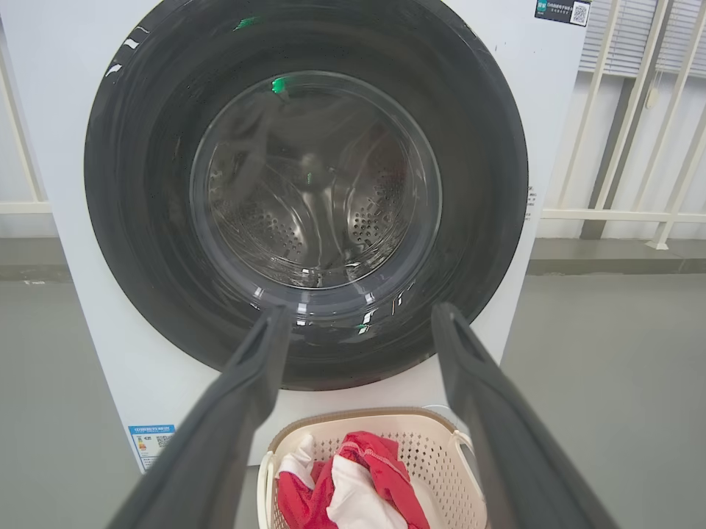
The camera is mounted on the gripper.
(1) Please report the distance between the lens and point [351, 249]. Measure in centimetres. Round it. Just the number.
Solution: 51
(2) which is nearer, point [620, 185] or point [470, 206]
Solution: point [470, 206]
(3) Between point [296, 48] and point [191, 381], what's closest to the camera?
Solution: point [296, 48]
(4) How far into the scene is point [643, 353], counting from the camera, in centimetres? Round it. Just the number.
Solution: 103
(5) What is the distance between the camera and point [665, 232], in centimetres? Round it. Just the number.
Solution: 143
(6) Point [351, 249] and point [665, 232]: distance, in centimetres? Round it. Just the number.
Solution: 161
